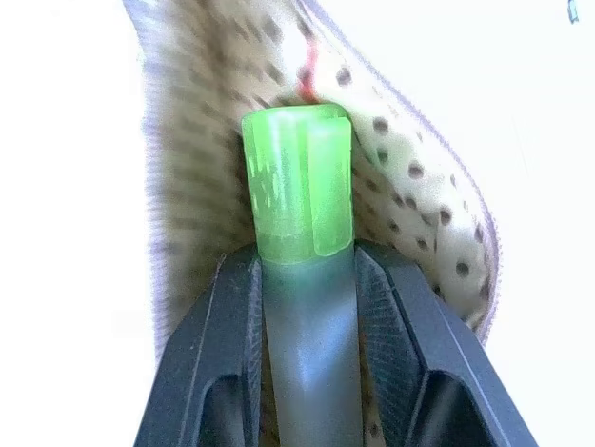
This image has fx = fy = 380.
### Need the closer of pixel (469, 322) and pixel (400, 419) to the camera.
pixel (400, 419)

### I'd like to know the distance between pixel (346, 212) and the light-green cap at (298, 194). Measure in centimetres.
1.3 centimeters

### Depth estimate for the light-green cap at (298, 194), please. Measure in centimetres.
8.2 centimeters

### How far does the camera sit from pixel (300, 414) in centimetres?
9.5 centimeters

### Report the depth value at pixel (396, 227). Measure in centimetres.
9.4 centimeters

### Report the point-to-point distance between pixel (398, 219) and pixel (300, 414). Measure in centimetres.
5.5 centimeters

